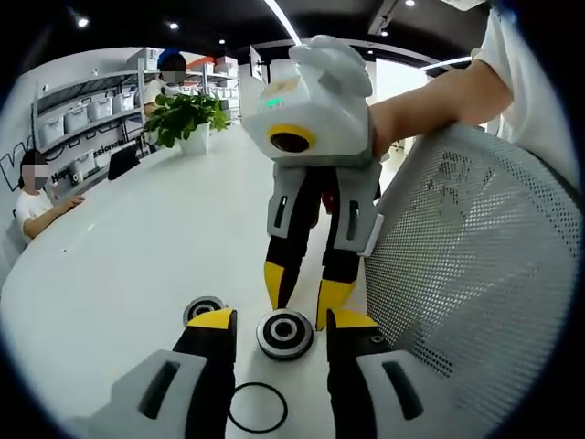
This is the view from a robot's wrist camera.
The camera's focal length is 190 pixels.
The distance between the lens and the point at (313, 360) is 12 centimeters.
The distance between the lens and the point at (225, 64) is 308 centimeters.
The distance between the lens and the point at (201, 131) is 68 centimeters.
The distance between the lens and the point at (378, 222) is 12 centimeters.
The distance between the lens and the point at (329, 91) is 8 centimeters.
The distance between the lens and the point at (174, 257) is 22 centimeters.
